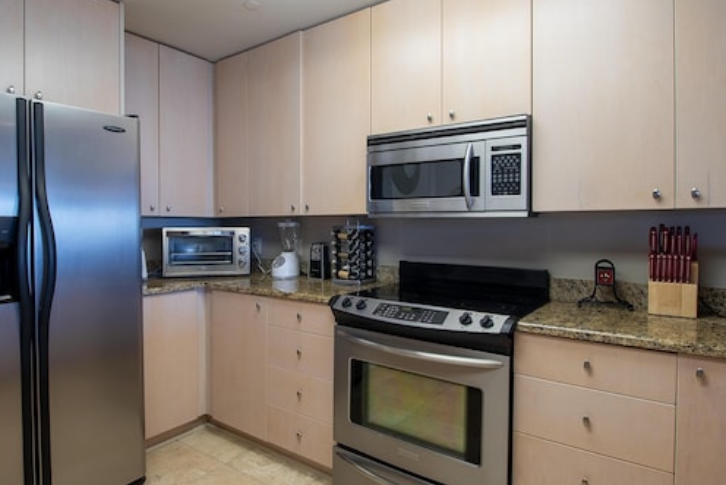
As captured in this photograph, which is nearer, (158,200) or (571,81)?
(571,81)

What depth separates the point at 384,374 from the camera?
2.00m

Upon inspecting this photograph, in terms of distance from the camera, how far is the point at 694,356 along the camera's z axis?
1416 millimetres

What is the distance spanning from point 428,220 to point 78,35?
2032 millimetres

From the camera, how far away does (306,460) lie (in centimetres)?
235

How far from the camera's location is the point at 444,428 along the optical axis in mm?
1836

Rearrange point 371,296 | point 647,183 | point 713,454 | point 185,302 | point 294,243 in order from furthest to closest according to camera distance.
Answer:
1. point 294,243
2. point 185,302
3. point 371,296
4. point 647,183
5. point 713,454

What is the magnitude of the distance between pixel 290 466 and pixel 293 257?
1235mm

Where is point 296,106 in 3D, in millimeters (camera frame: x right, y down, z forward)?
(-404, -816, 2631)

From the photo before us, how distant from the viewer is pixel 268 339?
2423mm

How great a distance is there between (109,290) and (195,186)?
127 cm

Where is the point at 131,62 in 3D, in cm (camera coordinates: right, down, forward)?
(-144, -111, 264)

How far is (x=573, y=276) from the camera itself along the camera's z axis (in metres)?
2.15

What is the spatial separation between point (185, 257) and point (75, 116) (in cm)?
118

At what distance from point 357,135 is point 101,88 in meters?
1.34

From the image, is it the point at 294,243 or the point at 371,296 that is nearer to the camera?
the point at 371,296

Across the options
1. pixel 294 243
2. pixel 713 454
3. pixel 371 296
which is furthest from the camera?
pixel 294 243

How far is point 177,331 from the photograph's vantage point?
2549 mm

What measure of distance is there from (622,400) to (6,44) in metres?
2.80

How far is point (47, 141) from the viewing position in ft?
5.63

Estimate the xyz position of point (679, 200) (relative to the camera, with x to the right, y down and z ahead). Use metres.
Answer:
(1.11, -0.15, 1.65)

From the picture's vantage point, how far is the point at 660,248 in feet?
5.99

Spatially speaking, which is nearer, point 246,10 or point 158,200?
point 246,10
